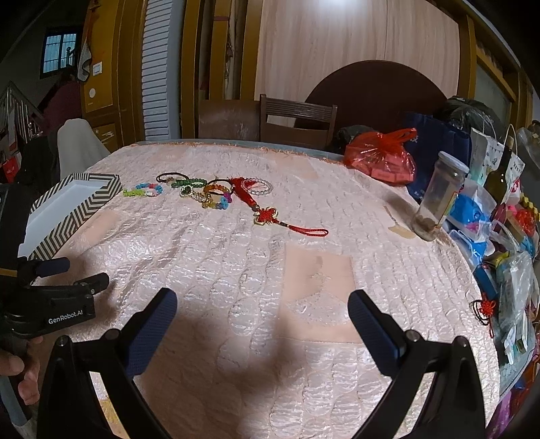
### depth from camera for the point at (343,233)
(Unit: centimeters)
31.4 centimeters

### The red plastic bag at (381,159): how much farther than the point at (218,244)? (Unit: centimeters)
20.1 centimeters

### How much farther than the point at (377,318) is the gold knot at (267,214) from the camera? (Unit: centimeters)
25.8 centimeters

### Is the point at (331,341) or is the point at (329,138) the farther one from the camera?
the point at (329,138)

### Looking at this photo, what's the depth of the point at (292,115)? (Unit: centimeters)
88.6 centimeters

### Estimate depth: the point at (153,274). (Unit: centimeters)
22.4 centimeters

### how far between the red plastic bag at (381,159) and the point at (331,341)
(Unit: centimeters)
50.5 centimeters

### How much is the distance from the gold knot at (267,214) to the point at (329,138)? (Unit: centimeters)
81.7 centimeters

